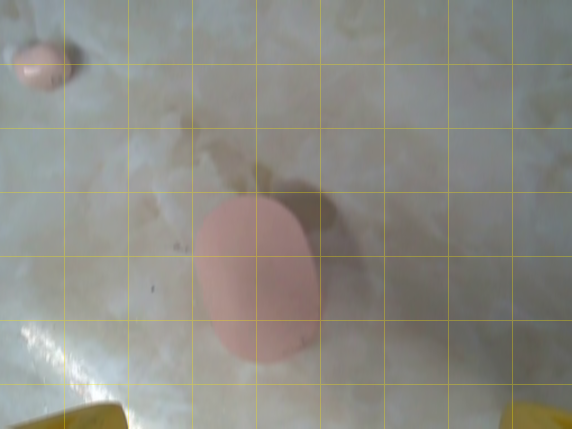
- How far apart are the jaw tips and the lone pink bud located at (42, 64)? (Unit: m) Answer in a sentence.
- It measures 0.176 m.
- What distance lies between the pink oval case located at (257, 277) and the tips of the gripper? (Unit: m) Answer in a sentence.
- Distance is 0.089 m.
